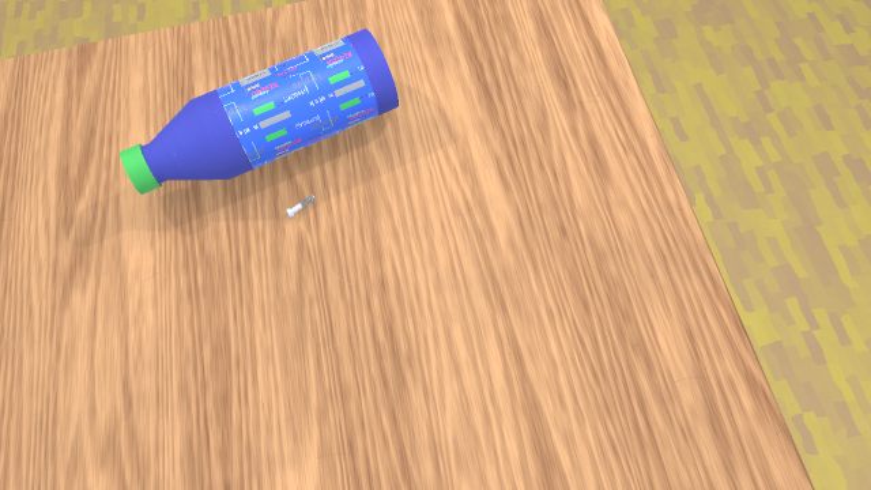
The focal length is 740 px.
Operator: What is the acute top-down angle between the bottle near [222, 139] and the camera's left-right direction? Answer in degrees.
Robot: 26
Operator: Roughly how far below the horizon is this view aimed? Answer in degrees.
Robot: 61
